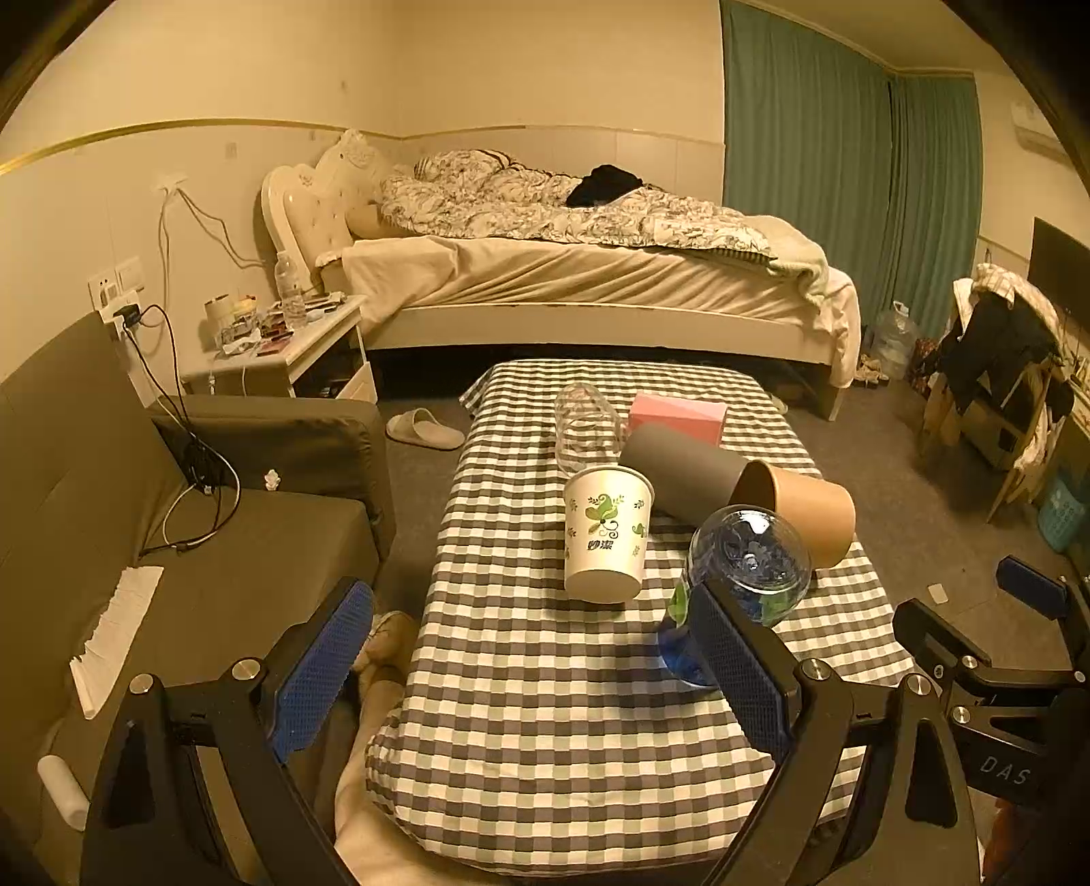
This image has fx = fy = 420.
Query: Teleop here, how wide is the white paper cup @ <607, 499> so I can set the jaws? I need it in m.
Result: Looks like 0.057 meters.
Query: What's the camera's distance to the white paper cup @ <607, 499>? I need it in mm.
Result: 289 millimeters, roughly.
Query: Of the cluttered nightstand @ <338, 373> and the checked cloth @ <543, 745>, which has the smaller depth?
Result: Going with the checked cloth.
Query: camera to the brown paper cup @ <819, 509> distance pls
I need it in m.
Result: 0.258 meters.
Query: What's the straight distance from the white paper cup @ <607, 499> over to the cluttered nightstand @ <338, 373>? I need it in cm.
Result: Looks like 126.8 centimeters.
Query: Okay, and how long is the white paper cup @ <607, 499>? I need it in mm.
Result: It comes to about 98 millimeters.
